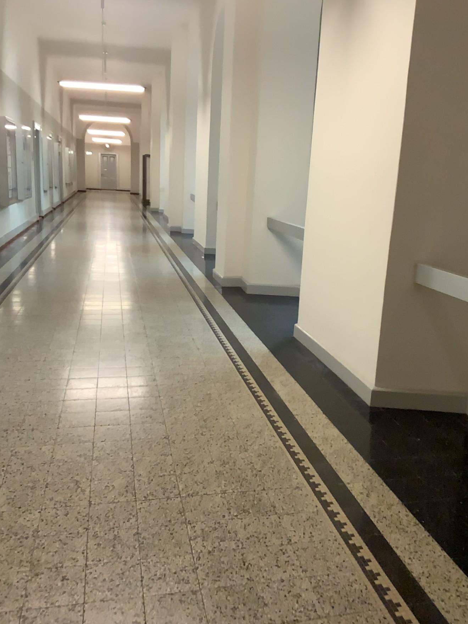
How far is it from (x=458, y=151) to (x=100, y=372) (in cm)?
279

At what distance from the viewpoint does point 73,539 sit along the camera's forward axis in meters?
2.29

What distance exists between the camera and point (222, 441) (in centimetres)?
317

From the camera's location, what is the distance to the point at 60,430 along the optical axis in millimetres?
3205

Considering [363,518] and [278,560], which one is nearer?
[278,560]

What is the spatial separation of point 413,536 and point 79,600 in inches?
52.8

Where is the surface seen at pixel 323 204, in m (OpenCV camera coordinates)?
(0.72, -0.86, 4.53)

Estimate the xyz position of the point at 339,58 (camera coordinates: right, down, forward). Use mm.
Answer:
(801, -1926, 4284)

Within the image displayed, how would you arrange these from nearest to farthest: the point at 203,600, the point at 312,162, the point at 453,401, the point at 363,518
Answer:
the point at 203,600
the point at 363,518
the point at 453,401
the point at 312,162

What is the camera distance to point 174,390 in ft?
12.6

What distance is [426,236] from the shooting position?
3476mm

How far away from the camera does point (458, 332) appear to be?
11.8ft

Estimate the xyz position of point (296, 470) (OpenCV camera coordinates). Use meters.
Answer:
(0.32, 0.80, 2.88)

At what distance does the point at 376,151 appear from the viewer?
12.1 ft

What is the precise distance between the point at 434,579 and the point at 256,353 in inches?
105

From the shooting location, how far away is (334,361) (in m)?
4.44

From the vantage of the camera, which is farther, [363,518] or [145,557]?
[363,518]

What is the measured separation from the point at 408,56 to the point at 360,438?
7.26 ft

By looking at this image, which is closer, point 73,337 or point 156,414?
point 156,414

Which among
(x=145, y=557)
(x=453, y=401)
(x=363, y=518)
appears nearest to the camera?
(x=145, y=557)

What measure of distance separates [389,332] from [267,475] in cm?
134

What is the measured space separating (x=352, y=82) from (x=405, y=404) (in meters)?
2.28

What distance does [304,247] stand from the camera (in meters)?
4.77
